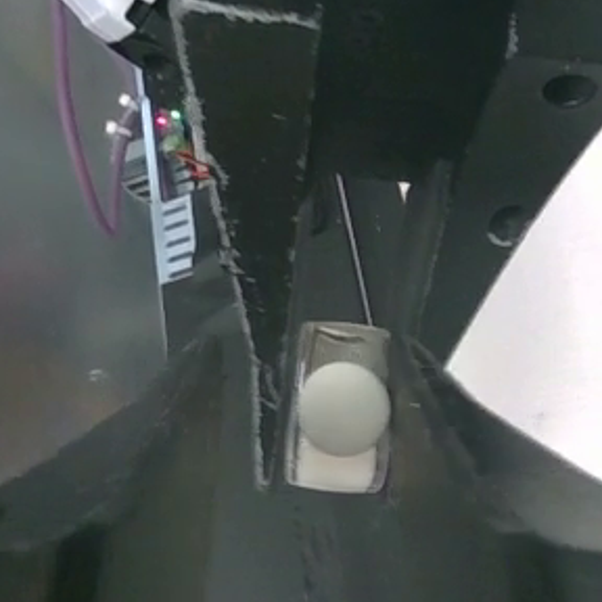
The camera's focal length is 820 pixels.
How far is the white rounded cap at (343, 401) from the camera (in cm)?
16.6
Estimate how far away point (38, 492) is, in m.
0.081
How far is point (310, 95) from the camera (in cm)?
12.5
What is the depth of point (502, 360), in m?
0.446
